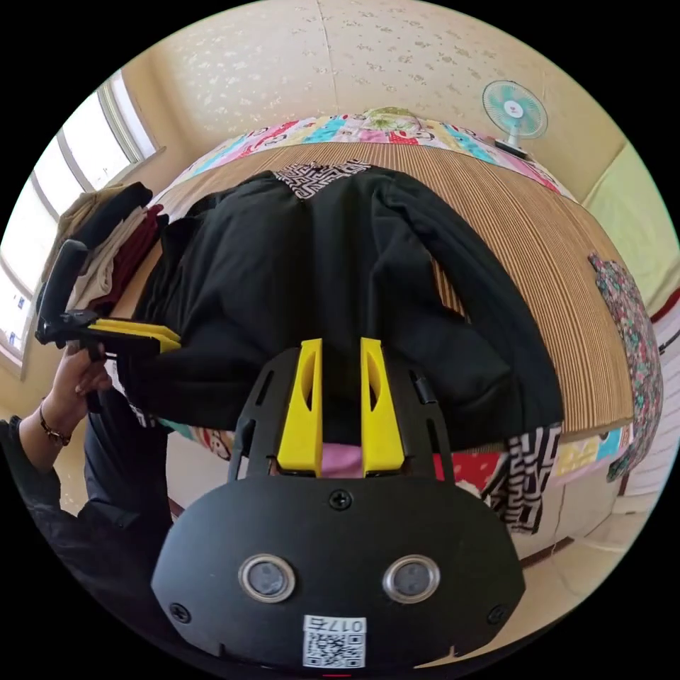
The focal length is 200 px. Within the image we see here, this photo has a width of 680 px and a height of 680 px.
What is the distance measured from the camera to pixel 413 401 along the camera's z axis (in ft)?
0.257

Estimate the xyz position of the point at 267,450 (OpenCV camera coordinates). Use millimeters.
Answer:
(-24, 36, 62)

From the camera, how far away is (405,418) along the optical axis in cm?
7.2

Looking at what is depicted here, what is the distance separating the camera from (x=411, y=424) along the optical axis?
7.0 cm

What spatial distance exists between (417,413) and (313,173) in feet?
1.472

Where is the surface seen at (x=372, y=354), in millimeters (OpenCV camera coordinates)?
(19, 4, 105)

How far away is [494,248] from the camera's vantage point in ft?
0.675

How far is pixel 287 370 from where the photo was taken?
0.312 feet

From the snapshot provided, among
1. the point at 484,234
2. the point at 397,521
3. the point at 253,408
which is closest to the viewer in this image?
the point at 397,521

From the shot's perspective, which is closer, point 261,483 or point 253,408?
point 261,483

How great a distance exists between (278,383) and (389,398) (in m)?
0.049

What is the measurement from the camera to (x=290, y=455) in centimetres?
6.1

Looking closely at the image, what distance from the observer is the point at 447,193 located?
0.868ft

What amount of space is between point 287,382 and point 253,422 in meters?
0.024

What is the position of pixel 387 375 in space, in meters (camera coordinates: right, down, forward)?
(0.024, 0.014, 0.091)

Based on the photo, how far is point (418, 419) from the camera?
7.1cm

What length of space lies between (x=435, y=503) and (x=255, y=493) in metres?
0.050

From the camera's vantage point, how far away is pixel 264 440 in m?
0.065

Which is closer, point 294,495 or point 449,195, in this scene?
point 294,495

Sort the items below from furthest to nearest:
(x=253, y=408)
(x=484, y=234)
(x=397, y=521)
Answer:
(x=484, y=234) → (x=253, y=408) → (x=397, y=521)
